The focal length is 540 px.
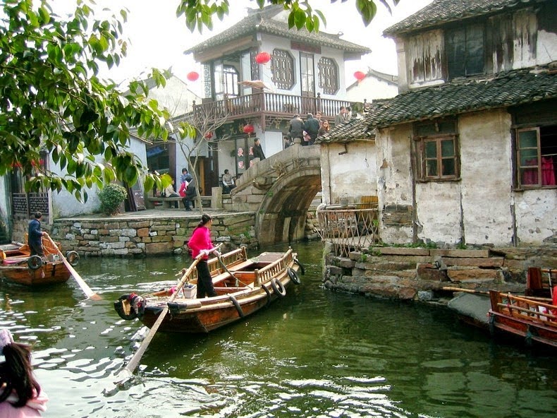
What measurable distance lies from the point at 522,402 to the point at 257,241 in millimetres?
14433

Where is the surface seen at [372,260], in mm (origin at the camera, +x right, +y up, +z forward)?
(2054, -1131, 11820)

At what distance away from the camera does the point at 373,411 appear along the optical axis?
6.41m

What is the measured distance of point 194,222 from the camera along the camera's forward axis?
1961 cm

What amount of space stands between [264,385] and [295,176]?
1183 centimetres

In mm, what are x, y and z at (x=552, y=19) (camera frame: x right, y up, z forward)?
(5279, 3649, 10438)

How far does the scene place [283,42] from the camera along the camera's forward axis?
23500 mm

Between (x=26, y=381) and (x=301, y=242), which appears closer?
(x=26, y=381)

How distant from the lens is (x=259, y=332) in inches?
389

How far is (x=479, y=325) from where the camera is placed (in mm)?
8977

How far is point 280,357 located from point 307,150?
1070 cm

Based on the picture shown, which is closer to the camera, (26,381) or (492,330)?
(26,381)

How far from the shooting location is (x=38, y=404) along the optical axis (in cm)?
285

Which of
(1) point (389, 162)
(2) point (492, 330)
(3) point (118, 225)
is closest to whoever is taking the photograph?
(2) point (492, 330)

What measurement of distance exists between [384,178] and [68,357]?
287 inches

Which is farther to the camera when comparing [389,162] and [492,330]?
[389,162]

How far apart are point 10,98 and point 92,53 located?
686 millimetres

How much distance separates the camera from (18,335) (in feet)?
32.9

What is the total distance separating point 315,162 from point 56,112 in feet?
45.7

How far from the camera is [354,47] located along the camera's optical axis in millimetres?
25500

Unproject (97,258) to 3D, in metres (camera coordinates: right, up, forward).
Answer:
(-6.60, -1.81, 19.75)

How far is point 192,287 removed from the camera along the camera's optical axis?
31.7ft

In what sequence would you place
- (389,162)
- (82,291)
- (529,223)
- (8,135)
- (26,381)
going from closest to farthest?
(26,381) < (8,135) < (529,223) < (389,162) < (82,291)
